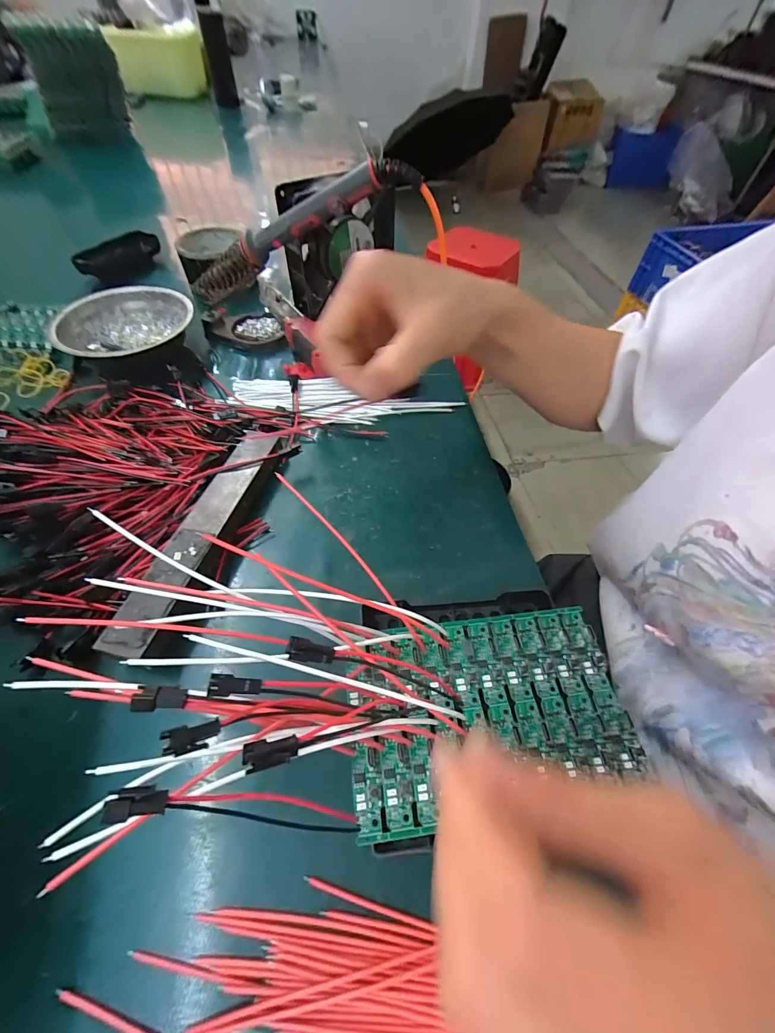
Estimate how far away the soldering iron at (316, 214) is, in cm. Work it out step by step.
Edges: (192, 291), (410, 165)
Actual size across the view: about 22.3 cm
Apparent size = sqrt((410 - 192)^2 + (291 - 165)^2) = 252 px
Focal length: about 380 px
Depth = focal length * actual size / apparent size = 380 * 22.3 / 252 = 33.6 cm
